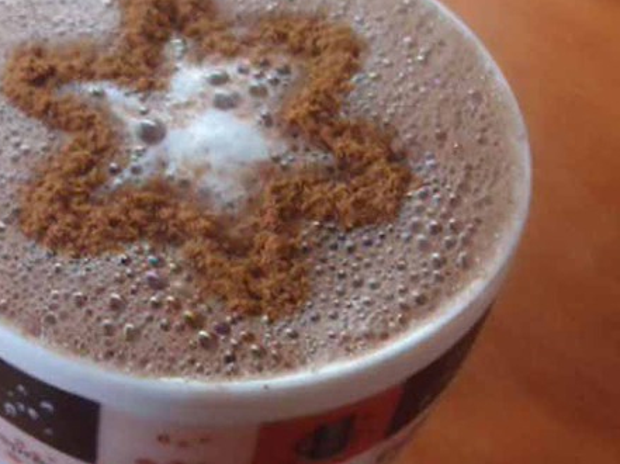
depth at the mug rim: 22.3 cm.
the star shape on drink long side: 5.5 cm.
Distance (the hot chocolate at (203,148), the mug rim at (179,385)): 4.1 cm.
the ceramic mug at (144,443) depth estimate: 22.8 cm.
viewer distance to the star shape on drink: 25.3 cm.
